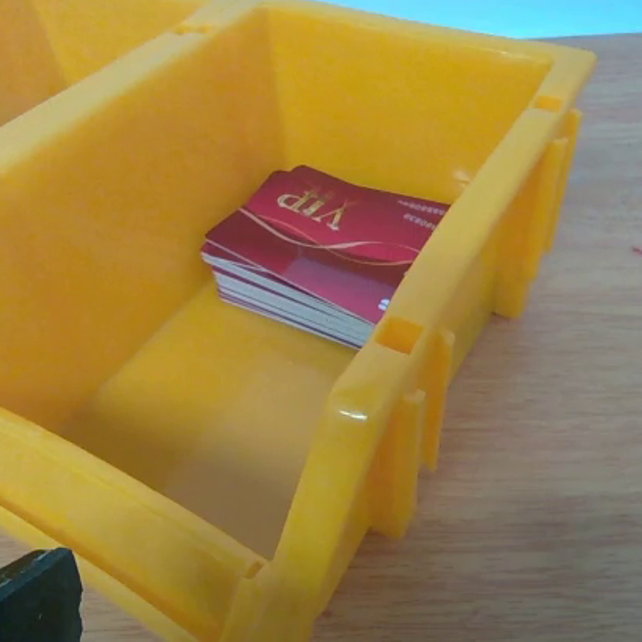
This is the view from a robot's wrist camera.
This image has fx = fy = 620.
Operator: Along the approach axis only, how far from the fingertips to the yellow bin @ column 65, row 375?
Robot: 3.7 inches.
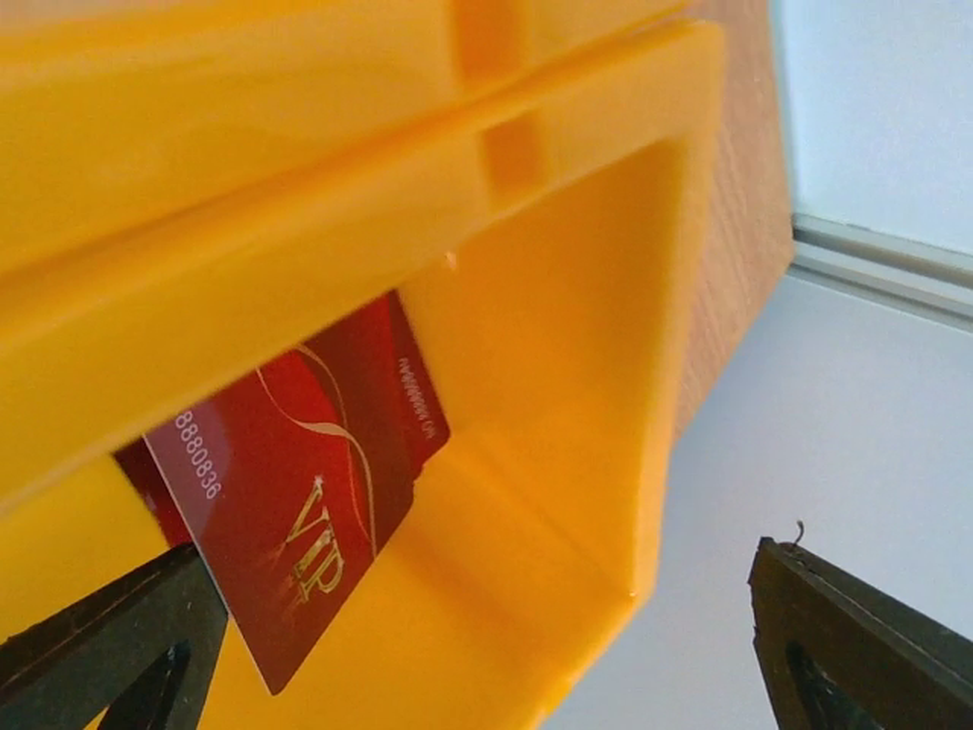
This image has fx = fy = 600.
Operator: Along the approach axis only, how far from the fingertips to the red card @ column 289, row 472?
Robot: 0.5 inches.
